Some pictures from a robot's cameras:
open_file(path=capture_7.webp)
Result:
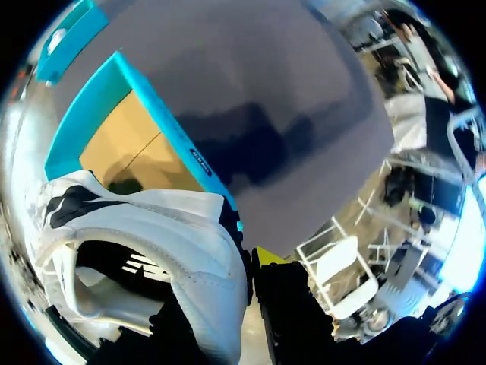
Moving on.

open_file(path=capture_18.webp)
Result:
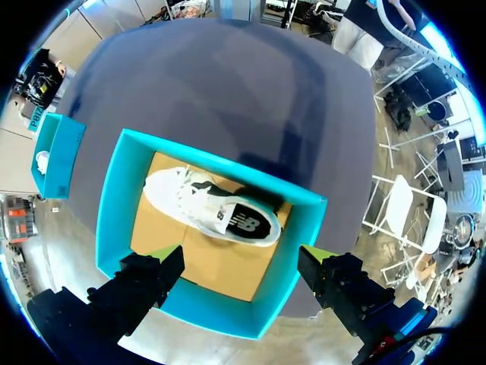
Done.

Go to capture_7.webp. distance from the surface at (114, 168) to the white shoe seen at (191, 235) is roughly thirty-six centimetres
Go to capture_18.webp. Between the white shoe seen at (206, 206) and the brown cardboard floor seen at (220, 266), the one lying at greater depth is the brown cardboard floor.
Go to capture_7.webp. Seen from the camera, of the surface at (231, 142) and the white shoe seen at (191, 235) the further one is the surface at (231, 142).
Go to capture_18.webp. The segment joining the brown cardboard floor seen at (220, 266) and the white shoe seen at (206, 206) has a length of eighteen centimetres.
